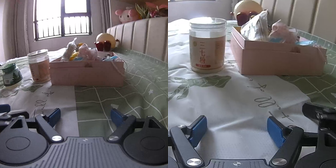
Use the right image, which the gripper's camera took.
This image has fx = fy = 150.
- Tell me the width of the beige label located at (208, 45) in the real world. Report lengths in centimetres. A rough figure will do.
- I'd estimate 7 cm.
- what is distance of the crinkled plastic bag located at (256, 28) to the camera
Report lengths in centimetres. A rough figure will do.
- Estimated at 28 cm.
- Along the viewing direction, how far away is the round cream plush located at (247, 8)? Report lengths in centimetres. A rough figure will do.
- Approximately 94 cm.
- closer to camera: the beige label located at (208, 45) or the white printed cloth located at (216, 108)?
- The white printed cloth is the nearer one.
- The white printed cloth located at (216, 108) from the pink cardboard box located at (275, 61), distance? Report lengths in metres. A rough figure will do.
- Around 0.15 m.
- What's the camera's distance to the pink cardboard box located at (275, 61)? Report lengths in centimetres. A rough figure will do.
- The pink cardboard box located at (275, 61) sits about 27 cm away.
